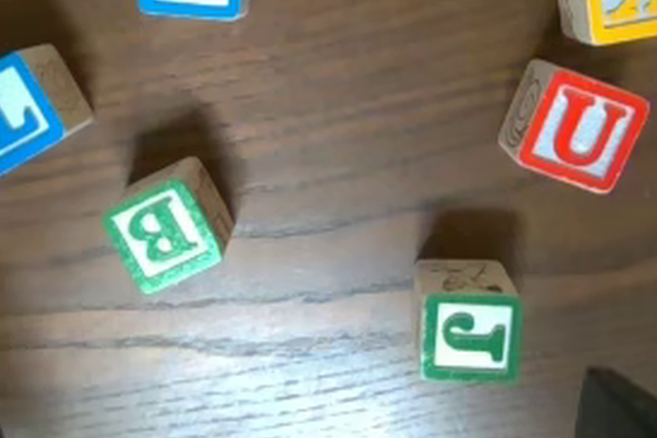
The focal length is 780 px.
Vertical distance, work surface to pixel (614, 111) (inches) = 1.2
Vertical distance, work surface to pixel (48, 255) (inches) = 0.0
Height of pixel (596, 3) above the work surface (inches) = 1.2
